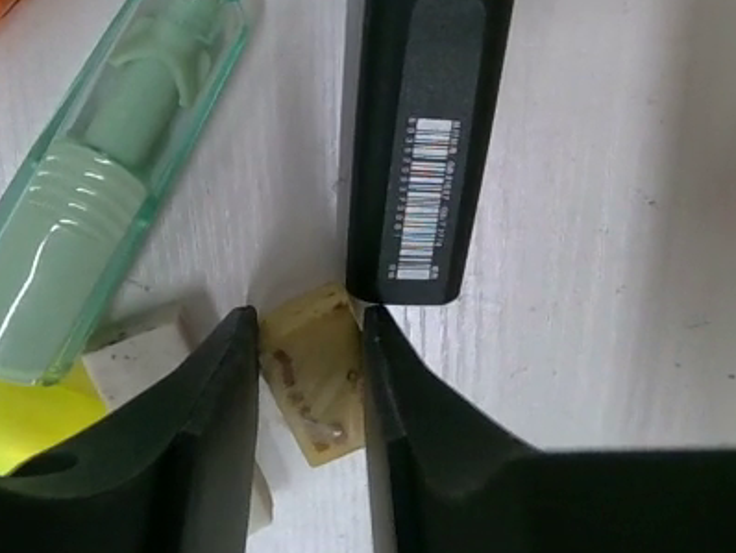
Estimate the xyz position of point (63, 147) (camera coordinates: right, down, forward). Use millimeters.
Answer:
(-54, -23, 126)

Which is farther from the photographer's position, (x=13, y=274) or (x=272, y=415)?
(x=272, y=415)

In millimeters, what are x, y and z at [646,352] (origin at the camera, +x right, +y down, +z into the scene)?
(65, 17, 174)

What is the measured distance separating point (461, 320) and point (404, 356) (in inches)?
1.98

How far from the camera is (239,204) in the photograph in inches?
5.69

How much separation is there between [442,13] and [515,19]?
0.92 inches

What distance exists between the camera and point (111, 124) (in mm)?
125

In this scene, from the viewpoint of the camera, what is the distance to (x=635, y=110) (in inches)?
5.95

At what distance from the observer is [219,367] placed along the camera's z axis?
0.11 m

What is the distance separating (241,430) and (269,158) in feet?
0.18

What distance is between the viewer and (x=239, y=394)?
112 millimetres

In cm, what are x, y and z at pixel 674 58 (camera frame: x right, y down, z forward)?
(6.2, -4.5, 14.8)

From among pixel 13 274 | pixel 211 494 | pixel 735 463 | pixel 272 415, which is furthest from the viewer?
pixel 272 415

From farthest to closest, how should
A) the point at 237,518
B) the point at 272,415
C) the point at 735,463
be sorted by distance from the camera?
1. the point at 272,415
2. the point at 237,518
3. the point at 735,463

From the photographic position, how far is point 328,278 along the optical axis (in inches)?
6.04

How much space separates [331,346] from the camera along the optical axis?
14.5 cm

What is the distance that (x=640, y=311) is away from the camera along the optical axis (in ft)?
0.56

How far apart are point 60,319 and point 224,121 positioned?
0.160 ft

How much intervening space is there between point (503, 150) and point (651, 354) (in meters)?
0.06

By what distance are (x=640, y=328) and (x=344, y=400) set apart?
2.84 inches

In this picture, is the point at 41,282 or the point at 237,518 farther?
the point at 41,282

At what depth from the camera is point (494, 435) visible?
0.277 ft

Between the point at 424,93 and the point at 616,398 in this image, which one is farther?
the point at 616,398
